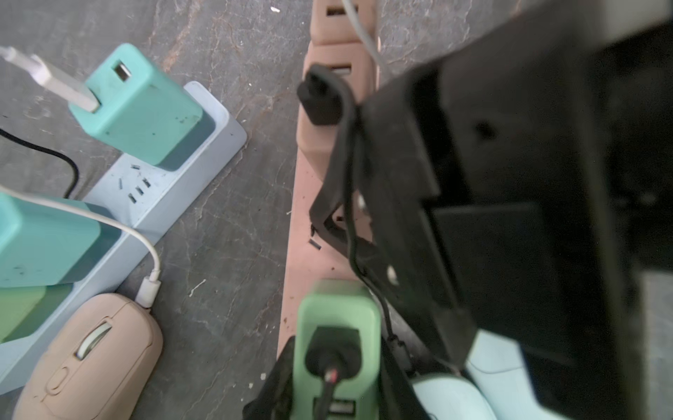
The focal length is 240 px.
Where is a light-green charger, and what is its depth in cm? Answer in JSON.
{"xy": [148, 118], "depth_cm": 11.3}
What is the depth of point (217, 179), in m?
0.17
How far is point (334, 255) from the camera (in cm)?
12.0
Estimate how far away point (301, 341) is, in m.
0.07
